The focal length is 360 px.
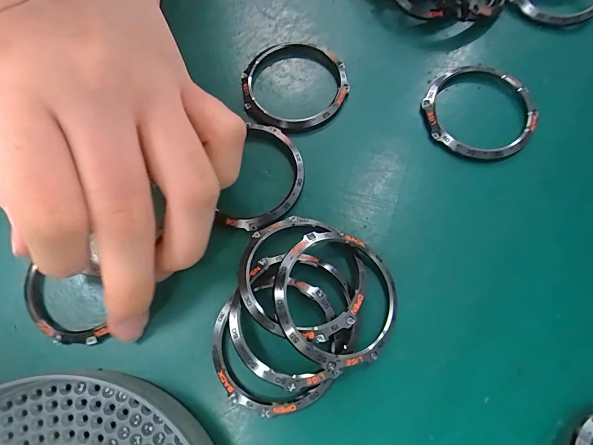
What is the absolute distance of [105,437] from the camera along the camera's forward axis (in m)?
0.121

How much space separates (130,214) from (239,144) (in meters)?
0.044

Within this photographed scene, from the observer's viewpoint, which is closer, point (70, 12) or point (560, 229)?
point (70, 12)

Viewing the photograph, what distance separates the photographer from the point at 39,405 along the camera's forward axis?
0.124m

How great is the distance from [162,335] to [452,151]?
5.53 inches

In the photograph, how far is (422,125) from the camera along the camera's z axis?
0.541 ft

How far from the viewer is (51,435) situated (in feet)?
0.398

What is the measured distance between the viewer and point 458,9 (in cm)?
17.1

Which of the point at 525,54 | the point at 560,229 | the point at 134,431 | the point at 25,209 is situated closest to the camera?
the point at 25,209

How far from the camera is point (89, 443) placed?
4.73 inches

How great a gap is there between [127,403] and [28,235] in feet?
0.211

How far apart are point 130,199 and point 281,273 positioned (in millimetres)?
54

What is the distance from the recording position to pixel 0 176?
97 millimetres

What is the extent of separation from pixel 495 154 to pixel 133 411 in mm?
168

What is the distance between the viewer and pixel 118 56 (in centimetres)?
10.9

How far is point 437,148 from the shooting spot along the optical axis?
0.528 feet

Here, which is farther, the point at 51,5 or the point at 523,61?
the point at 523,61

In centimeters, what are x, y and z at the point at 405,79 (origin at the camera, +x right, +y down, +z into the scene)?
(5.1, -6.8, 17.2)

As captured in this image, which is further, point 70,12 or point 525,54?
point 525,54

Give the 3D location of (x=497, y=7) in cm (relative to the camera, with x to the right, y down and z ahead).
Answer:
(9.5, -10.2, 17.3)

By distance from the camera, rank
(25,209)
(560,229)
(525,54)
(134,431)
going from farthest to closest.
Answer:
(525,54) > (560,229) > (134,431) > (25,209)

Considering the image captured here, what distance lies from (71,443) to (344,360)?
95 mm

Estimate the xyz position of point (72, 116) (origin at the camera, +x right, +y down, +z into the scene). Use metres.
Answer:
(-0.062, -0.029, 0.101)
